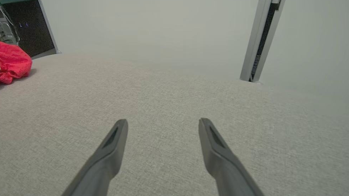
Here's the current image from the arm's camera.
**distance camera the point at <256, 91>
(Unit: inches)**
13.6 inches.

**Distance of the point at <318, 122> from camera < 20 inches?**
Yes.

**Depth of the point at <99, 46> from the viewer? (Unit: inches)**
33.0 inches.

**nearer the camera? the point at <146, 103> or the point at <130, 74>**
The point at <146, 103>.

